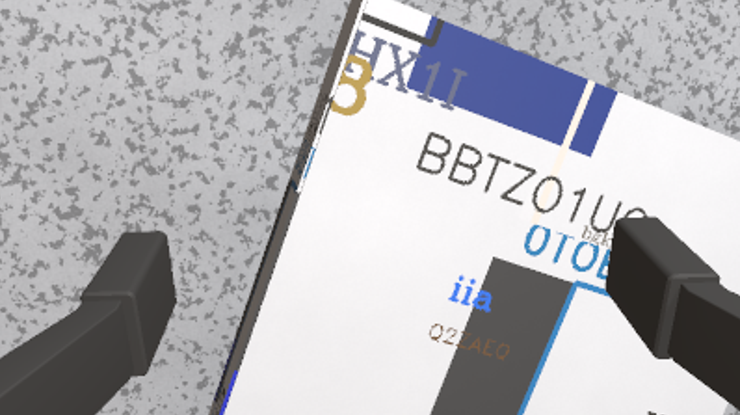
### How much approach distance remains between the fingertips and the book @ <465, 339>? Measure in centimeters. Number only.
3.2

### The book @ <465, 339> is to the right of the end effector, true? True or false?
True.

